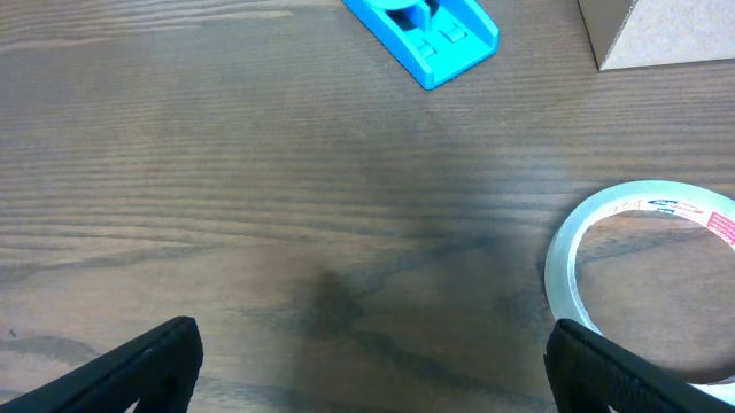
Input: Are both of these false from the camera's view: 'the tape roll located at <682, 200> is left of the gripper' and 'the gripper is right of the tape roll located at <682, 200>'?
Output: yes
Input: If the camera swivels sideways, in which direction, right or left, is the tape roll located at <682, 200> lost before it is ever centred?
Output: left
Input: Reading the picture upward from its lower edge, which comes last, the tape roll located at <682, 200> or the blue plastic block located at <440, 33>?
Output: the blue plastic block
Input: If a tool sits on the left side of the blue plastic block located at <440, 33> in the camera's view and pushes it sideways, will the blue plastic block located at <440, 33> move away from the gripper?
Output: yes
